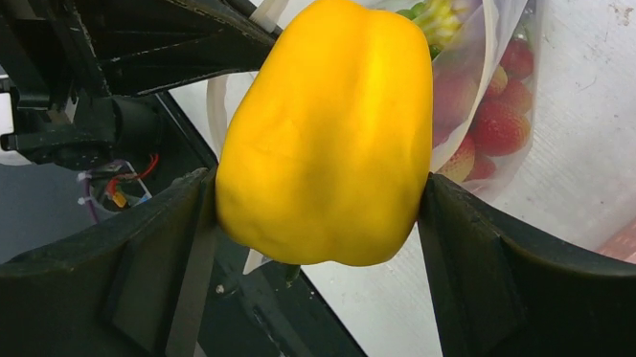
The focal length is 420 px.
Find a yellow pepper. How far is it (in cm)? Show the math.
Location: (323, 167)
Opposite edges: (298, 264), (364, 7)
Apparent size = √((364 - 298)² + (264 - 7)²) = 265 px
Actual size ≈ 8.3 cm
Depth = focal length · actual size / apparent size = 420 · 8.3 / 265 = 13.2 cm
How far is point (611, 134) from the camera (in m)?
0.322
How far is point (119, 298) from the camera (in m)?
0.074
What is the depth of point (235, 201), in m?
0.122
